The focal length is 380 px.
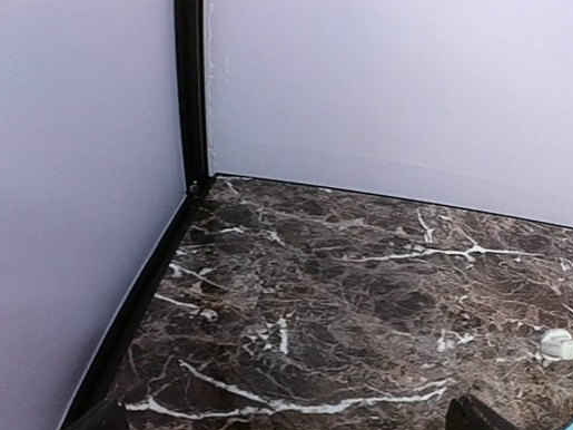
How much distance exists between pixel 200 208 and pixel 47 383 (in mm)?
285

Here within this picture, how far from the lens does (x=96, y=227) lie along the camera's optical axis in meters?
0.316

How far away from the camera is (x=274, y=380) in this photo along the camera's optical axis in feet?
0.952

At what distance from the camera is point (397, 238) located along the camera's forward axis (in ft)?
1.466

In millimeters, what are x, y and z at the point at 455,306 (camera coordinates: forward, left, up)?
(362, -176, -94)

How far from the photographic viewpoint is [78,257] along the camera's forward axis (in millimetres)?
289

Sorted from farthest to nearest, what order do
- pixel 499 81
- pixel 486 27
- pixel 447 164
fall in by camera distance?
pixel 447 164
pixel 499 81
pixel 486 27

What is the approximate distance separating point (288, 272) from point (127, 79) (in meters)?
0.255

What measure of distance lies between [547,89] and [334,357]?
1.432ft

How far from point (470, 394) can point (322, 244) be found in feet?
0.749

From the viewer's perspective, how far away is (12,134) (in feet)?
0.644

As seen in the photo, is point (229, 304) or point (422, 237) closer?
point (229, 304)

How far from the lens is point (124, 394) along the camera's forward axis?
0.265 m

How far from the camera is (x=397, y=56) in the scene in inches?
17.01

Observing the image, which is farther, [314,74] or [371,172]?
[371,172]

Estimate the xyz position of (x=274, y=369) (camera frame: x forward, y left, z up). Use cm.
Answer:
(29.9, 1.0, -12.7)

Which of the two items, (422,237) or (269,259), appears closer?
(269,259)

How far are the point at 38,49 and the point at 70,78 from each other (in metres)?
0.045

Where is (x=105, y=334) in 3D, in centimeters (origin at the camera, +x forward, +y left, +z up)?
(33.1, 17.7, -11.6)

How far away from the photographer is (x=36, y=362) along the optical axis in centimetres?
22.7

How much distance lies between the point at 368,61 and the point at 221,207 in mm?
260

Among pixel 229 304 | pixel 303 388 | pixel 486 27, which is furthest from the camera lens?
pixel 486 27

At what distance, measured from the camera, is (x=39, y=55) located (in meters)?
0.206
